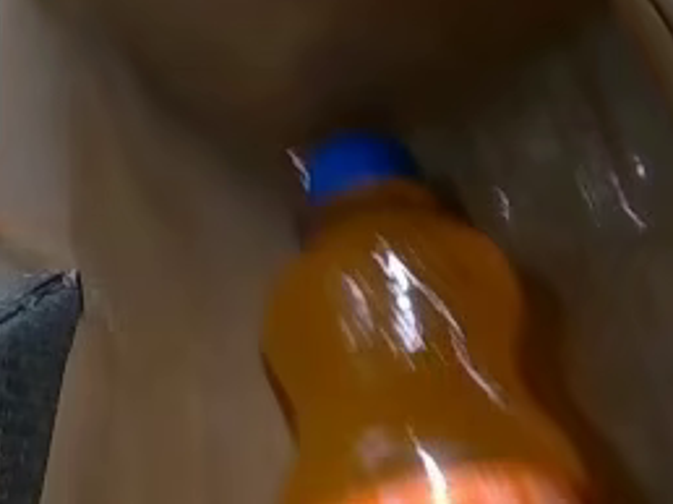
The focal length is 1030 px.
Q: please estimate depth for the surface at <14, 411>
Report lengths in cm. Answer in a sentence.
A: The range from the camera to the surface at <14, 411> is 8.4 centimeters.
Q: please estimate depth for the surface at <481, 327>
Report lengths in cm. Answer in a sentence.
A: The range from the camera to the surface at <481, 327> is 18.9 centimeters.
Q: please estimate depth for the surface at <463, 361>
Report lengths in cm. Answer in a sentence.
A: The range from the camera to the surface at <463, 361> is 18.4 centimeters.
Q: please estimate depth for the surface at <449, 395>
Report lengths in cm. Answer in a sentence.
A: The range from the camera to the surface at <449, 395> is 17.9 centimeters.
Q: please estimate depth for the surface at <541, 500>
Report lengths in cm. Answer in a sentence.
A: The range from the camera to the surface at <541, 500> is 17.0 centimeters.
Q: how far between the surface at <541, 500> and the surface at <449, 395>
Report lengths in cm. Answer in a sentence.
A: The surface at <541, 500> and the surface at <449, 395> sit about 2.3 centimeters from each other.
